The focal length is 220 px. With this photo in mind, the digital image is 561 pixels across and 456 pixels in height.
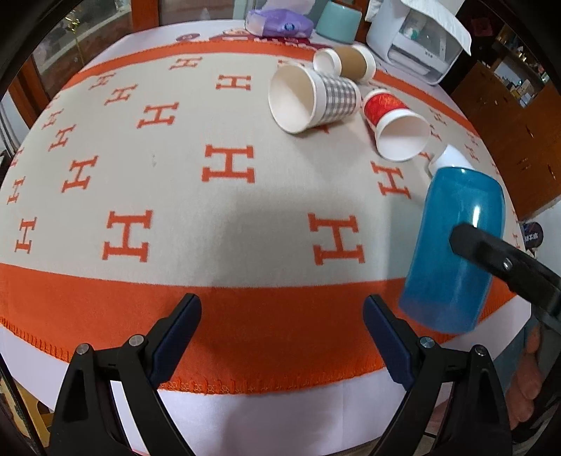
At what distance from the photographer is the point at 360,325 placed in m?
0.151

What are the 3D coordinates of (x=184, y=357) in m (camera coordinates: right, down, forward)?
(-0.065, 0.082, 0.121)

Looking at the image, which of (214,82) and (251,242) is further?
(214,82)

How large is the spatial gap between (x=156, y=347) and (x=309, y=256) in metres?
0.124

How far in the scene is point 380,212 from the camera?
7.52 inches

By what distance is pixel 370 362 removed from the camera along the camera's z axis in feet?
0.464

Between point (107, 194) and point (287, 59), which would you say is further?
point (287, 59)

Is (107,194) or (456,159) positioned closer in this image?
(107,194)

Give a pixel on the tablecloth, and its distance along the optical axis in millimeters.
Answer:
(224, 246), 154 millimeters

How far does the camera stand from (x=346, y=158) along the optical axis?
207mm

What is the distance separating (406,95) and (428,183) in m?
0.264

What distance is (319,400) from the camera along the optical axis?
0.126 m

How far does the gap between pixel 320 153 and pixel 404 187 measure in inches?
4.11

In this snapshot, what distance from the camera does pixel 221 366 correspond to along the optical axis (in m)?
0.124

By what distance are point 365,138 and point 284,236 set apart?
0.549 feet

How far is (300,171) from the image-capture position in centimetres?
18.9

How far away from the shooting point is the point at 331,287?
0.518 ft

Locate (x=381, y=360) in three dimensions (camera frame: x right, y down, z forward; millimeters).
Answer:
(84, 101, 143)
